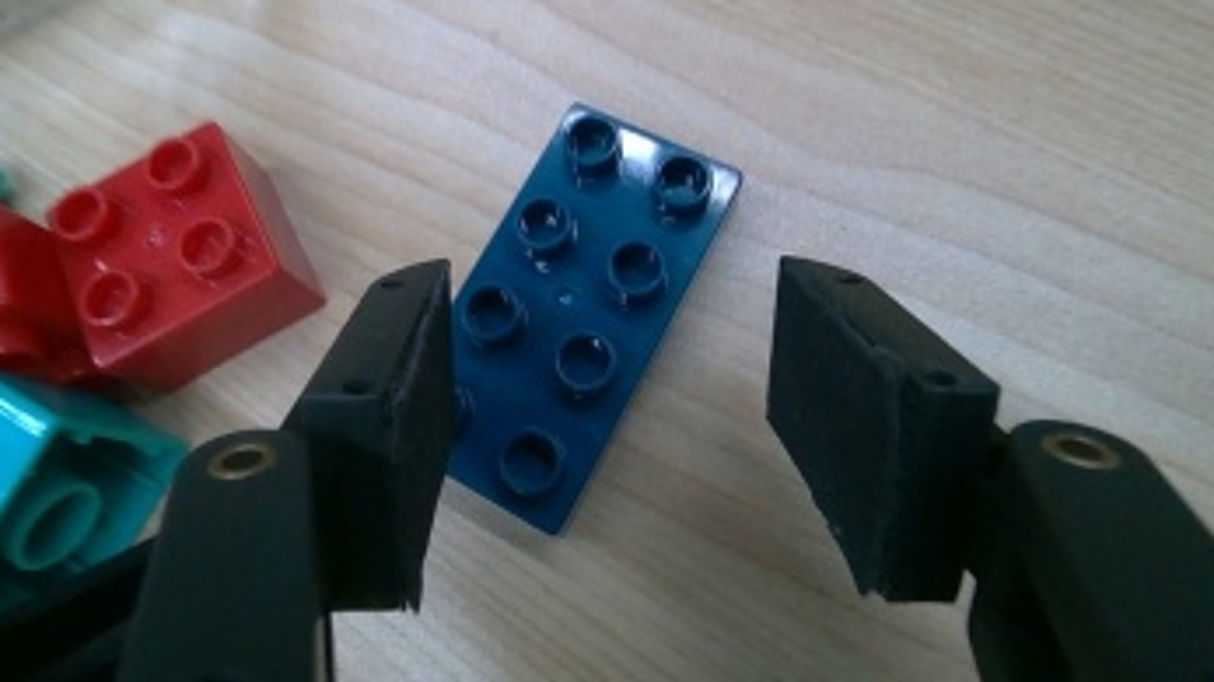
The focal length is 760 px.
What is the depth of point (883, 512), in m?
0.07
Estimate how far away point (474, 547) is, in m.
0.12
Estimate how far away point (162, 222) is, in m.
0.12
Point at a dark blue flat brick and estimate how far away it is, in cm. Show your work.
Pixel: (593, 306)
Edges: (472, 486), (653, 135)
Span in the image = sqrt((653 - 472)^2 + (486 - 135)^2) = 395 px
Physical span ≈ 6.3 cm
Distance from the camera = focal length * physical span / span in the image = 760 * 6.3 / 395 = 12.1 cm
